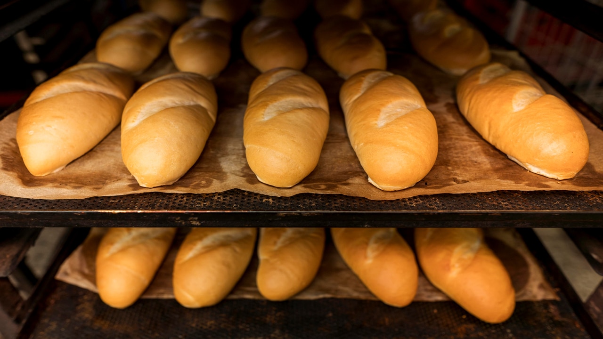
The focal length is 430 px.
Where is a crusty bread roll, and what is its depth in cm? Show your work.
Location: (524, 120)
Edge pixels: (463, 76), (583, 165)
Size in pixels = √((583 - 463)² + (165 - 76)²) = 149 px
Physical size ≈ 13.0 cm
Distance = focal length × physical size / size in pixels = 430 × 13.0 / 149 = 37.5 cm
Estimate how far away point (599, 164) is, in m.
0.363
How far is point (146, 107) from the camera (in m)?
0.385
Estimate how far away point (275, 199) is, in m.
0.341
